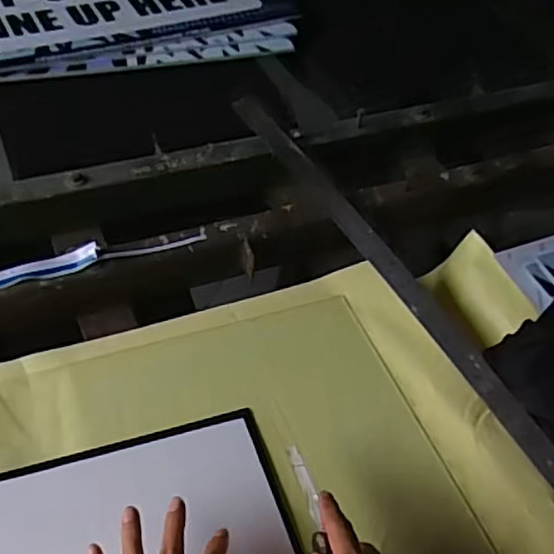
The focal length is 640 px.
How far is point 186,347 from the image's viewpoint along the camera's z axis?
2.191 ft

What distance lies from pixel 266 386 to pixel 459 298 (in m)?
0.289

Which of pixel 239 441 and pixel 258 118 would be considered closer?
pixel 239 441

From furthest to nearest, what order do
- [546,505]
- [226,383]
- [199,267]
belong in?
[199,267], [226,383], [546,505]

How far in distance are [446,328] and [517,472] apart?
16.3 cm

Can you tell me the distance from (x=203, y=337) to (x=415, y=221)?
0.326m

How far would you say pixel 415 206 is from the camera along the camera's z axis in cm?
81.9

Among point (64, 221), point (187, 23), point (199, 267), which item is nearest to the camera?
point (199, 267)

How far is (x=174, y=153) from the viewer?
836 mm

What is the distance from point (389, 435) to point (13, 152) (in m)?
0.615

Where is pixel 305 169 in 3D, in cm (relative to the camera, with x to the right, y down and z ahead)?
(3.5, -12.5, 79.6)

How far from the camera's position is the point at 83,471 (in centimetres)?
56.9

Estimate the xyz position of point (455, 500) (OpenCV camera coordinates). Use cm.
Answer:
(16.0, 20.0, 55.2)

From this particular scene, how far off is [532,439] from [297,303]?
10.87 inches

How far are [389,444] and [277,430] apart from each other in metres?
0.108

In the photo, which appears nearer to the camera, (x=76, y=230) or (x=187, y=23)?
(x=76, y=230)

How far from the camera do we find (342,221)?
755mm

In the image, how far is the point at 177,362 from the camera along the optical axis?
25.81 inches

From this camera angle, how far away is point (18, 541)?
542 millimetres

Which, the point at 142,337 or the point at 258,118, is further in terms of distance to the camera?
the point at 258,118

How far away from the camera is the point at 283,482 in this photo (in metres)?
0.570

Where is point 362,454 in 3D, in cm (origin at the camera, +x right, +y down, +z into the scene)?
(8.1, 16.8, 59.0)

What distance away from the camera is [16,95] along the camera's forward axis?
92.9 centimetres
